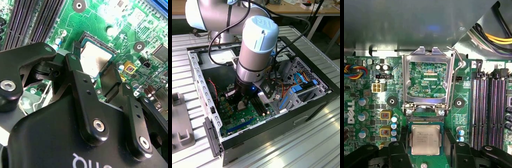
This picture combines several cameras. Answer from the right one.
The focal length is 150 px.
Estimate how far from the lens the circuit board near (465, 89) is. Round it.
Its depth is about 17cm.

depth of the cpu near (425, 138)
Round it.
Depth: 15cm.

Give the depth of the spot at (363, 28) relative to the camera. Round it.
About 10cm from the camera.

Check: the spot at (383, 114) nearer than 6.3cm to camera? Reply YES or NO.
NO

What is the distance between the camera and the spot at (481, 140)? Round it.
Looks like 16cm.

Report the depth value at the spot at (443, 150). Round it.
16cm from the camera.

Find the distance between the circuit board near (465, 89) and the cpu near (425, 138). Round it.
roughly 7cm

